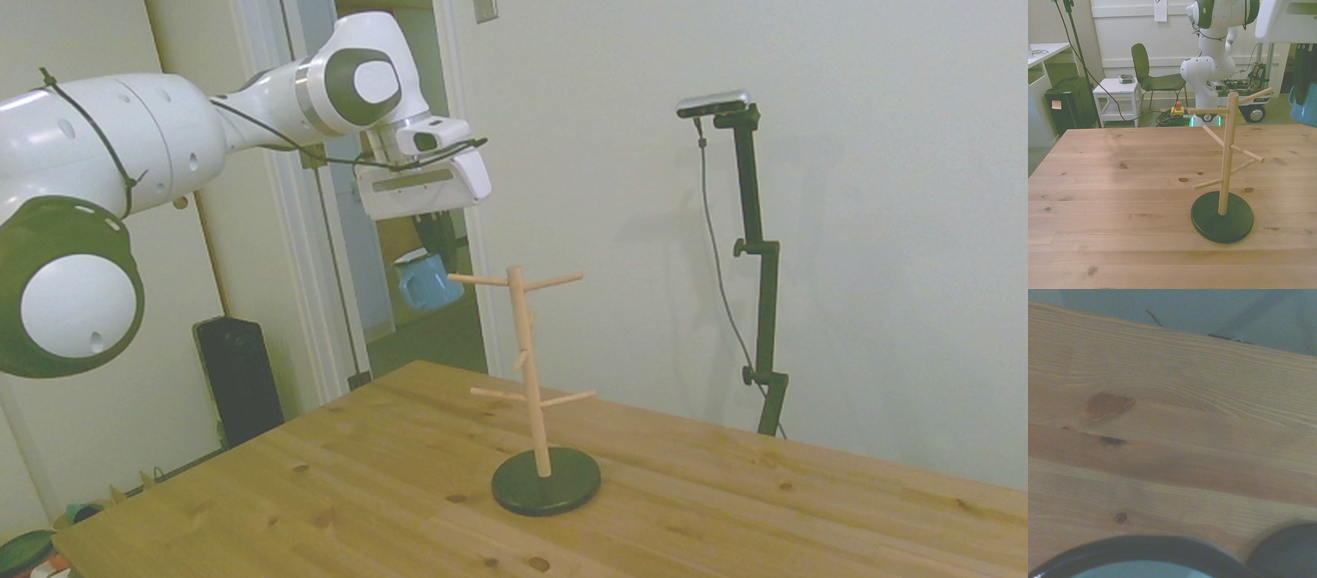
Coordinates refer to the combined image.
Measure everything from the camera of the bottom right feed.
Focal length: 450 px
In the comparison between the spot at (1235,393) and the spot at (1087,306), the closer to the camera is the spot at (1235,393).
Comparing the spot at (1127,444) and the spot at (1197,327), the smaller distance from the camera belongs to the spot at (1127,444).
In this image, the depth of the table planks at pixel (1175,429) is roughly 47.2 cm.
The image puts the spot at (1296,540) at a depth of 43.7 cm.
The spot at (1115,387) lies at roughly 47.9 cm from the camera.
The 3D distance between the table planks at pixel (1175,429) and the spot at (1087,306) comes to 71.9 cm.
